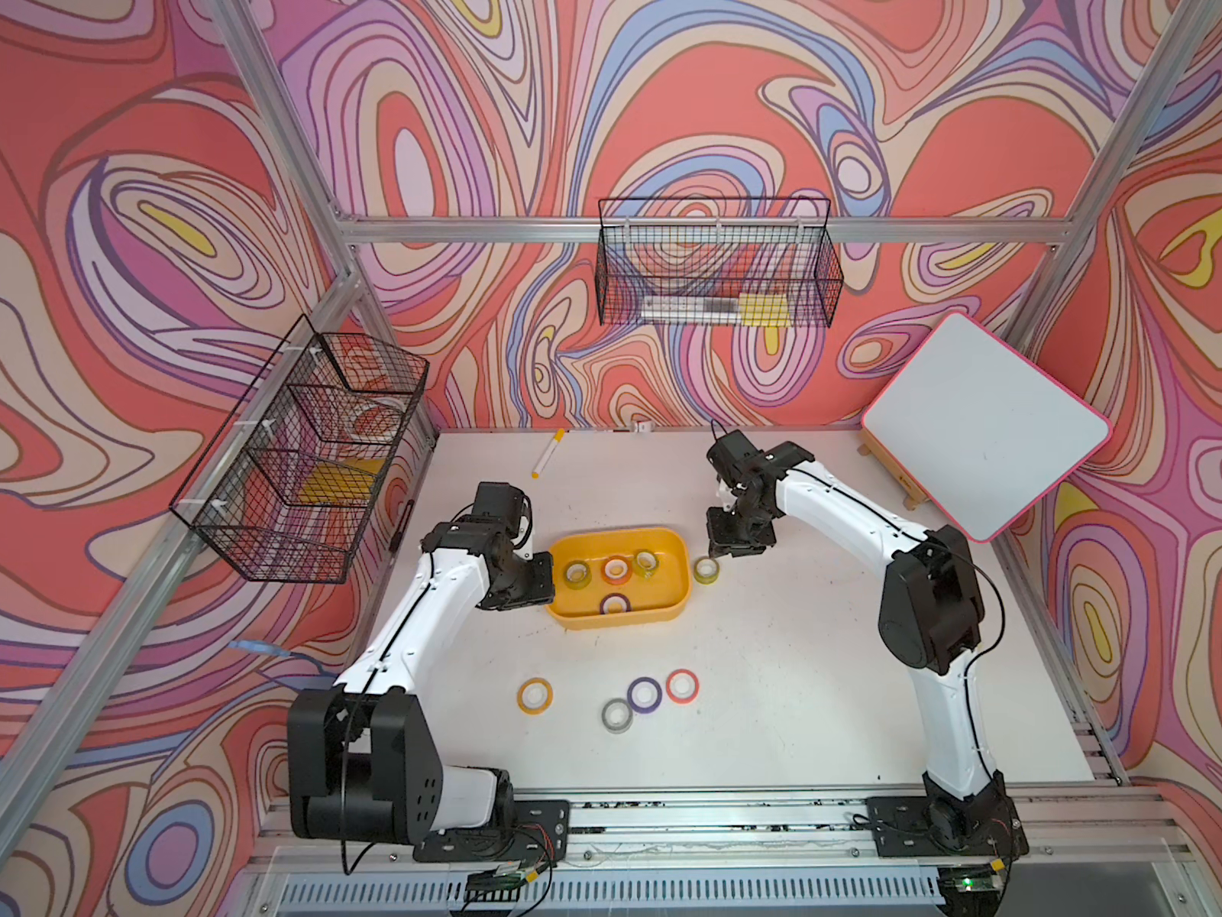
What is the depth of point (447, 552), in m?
0.58
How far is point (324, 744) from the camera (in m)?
0.41
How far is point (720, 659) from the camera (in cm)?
90.4
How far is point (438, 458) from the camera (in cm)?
120.9
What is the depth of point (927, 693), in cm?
60.3
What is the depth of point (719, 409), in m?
1.24
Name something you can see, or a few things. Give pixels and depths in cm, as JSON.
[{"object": "orange tape roll", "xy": [535, 695], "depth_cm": 86.8}, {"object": "yellow block in basket", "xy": [332, 483], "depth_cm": 73.0}, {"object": "grey clear tape roll", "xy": [616, 714], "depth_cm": 84.5}]
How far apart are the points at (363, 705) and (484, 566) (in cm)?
18.1
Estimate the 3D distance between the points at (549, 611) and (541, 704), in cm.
13.9
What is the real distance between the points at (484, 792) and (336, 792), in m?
0.24
